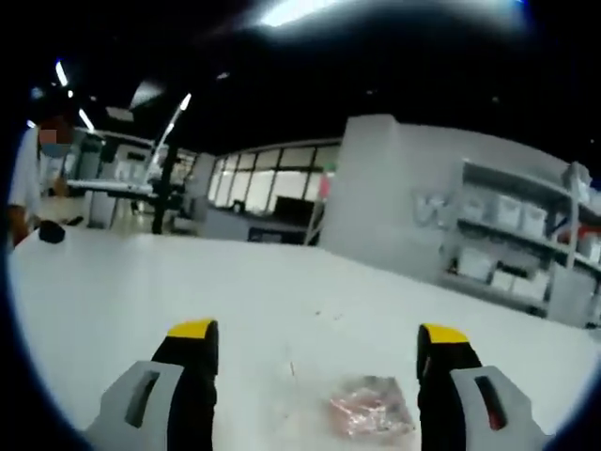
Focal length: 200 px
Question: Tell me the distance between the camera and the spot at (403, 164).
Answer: Roughly 2.31 metres

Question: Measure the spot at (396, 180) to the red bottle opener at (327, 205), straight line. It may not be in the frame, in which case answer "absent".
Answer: absent

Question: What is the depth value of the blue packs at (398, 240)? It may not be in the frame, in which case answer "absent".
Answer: absent

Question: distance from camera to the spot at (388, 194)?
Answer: Roughly 2.41 metres

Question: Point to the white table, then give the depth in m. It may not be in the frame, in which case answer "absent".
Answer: (188, 282), 0.28 metres

